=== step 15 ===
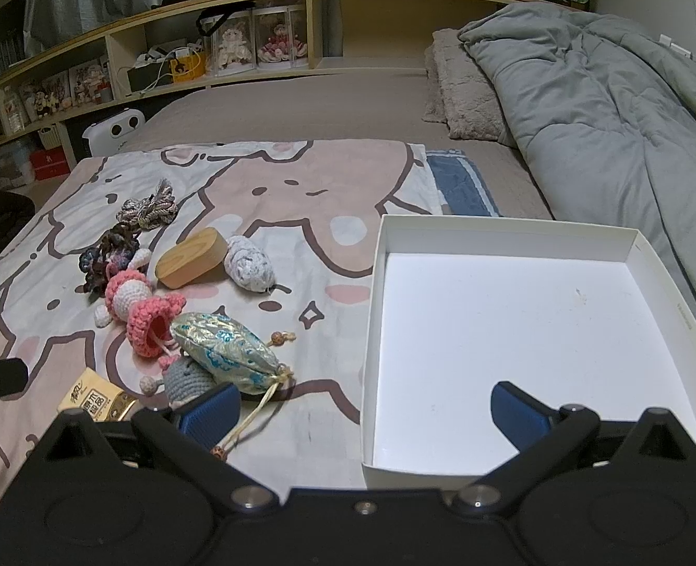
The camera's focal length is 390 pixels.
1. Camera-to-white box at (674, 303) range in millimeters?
Maybe 294 millimetres.
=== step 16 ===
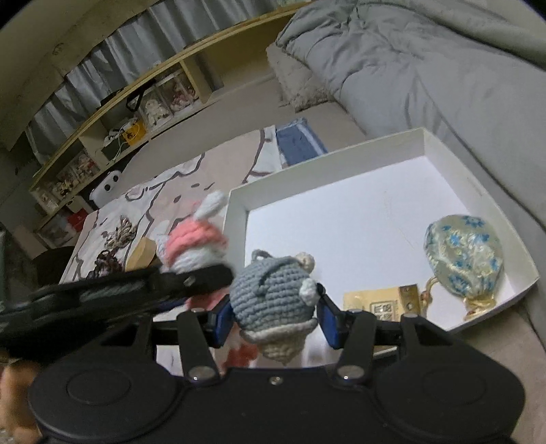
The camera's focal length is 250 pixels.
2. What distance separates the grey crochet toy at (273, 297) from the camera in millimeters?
112 millimetres.
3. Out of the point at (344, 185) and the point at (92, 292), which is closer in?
The point at (92, 292), it seems.
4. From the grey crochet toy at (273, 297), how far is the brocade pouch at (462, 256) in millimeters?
Roughly 197 millimetres in a straight line.
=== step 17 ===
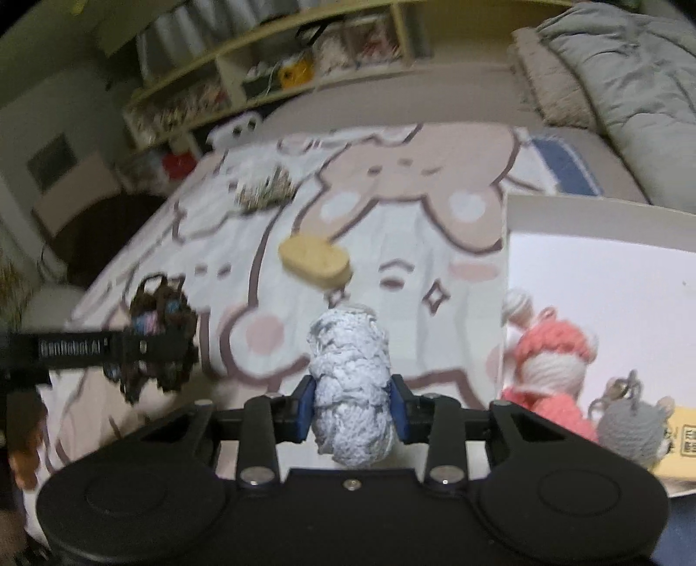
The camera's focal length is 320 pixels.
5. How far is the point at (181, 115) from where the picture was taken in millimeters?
Close to 1238 millimetres.
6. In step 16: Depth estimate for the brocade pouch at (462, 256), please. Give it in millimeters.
Approximately 196 millimetres.
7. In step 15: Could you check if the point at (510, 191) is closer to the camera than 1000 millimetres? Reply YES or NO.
YES.
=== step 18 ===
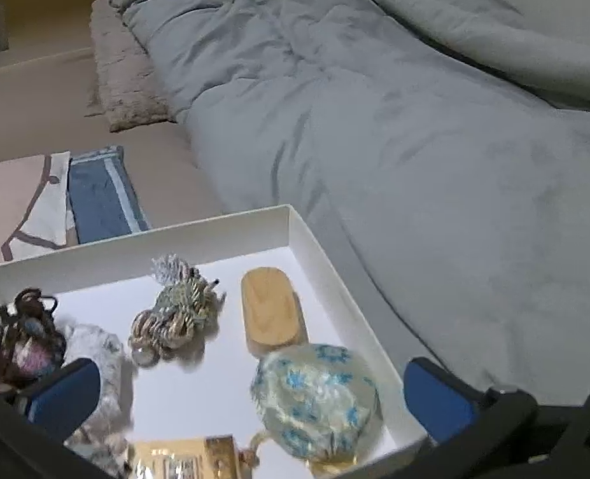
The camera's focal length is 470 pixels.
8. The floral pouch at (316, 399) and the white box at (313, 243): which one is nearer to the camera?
It's the floral pouch.
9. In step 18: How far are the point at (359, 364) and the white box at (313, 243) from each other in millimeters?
I get 125 millimetres.
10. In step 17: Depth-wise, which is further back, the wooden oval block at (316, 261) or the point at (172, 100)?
Probably the point at (172, 100).
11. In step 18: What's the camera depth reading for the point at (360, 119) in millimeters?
The depth is 460 millimetres.
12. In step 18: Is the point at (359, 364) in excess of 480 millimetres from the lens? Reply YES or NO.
NO.
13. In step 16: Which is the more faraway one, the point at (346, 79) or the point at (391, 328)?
The point at (346, 79) is deeper.
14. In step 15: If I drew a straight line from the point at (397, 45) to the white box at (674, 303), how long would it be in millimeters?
~1252 millimetres
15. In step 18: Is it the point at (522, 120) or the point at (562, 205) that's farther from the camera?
The point at (522, 120), by depth.
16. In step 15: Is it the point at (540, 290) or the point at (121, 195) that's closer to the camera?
The point at (540, 290) is closer.
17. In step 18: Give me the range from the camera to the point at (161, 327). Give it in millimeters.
Around 357 millimetres.
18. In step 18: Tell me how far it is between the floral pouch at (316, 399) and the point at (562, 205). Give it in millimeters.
Around 237 millimetres, point to point.
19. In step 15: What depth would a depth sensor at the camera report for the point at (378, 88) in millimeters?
Roughly 953 millimetres from the viewpoint.
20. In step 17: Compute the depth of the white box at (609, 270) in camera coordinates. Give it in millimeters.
About 245 millimetres from the camera.
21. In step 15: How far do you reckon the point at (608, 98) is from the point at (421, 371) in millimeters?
Around 628 millimetres.
